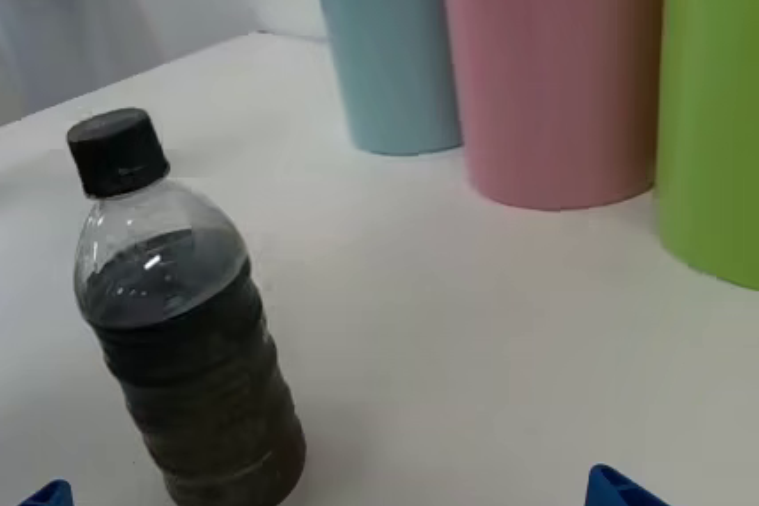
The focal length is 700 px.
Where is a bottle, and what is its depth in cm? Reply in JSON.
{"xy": [174, 300], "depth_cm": 24.9}
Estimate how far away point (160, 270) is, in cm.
24.8
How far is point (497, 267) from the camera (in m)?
0.440
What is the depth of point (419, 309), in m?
0.419
